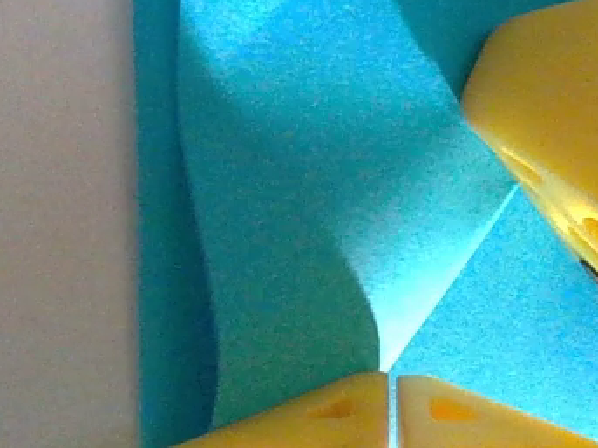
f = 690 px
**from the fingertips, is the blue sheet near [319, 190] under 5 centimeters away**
Yes

